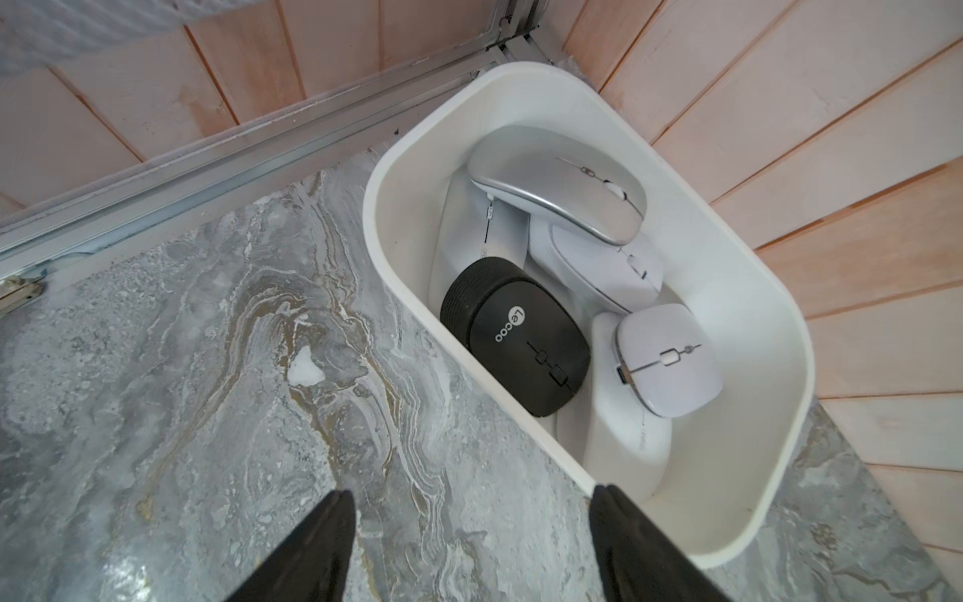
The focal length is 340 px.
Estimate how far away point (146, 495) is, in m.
0.163
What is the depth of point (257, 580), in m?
0.061
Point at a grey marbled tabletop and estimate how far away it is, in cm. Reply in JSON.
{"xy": [208, 365], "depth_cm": 18.1}
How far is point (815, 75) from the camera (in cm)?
20.6
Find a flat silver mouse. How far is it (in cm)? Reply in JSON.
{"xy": [557, 183], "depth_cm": 19.7}
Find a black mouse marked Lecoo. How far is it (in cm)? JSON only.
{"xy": [516, 336], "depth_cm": 18.0}
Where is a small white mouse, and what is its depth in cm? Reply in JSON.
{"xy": [669, 360], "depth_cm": 18.2}
